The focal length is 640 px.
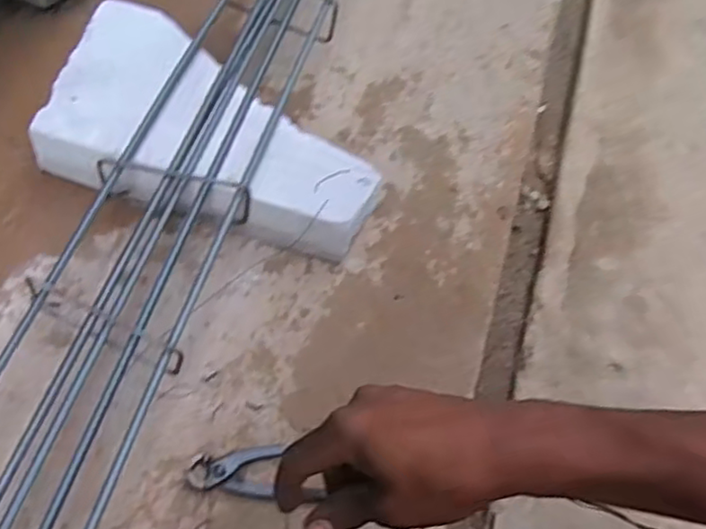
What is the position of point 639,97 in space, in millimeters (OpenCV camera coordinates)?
(340, -208, 900)

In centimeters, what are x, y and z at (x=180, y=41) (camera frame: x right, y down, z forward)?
(-19.0, -24.5, 67.7)

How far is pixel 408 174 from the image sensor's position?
0.774 m

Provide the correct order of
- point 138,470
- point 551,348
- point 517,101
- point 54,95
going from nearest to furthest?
point 138,470
point 54,95
point 551,348
point 517,101

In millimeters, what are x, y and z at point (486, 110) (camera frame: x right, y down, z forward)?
(152, -187, 836)

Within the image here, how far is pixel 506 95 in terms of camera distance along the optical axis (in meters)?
0.858

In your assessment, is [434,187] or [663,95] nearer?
[434,187]

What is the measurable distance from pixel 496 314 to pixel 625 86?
37.3 centimetres

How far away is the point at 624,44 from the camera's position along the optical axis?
93.3 cm

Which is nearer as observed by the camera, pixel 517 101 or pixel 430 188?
pixel 430 188

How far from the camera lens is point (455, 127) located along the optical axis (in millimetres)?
819

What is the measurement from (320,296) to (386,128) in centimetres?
24.5

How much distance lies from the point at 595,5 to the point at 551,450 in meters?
0.838

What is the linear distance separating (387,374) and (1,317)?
0.384 meters

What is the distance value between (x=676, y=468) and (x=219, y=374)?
1.301 feet

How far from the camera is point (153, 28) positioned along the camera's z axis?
26.72 inches

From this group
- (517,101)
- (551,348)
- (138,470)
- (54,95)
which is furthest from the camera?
(517,101)

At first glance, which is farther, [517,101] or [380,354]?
[517,101]

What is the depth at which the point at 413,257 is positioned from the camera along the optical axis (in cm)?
72.3

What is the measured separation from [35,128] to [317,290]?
13.02 inches

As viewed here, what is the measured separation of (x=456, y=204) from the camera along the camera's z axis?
77.1cm

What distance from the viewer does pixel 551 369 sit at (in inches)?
27.41

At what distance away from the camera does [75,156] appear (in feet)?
1.985
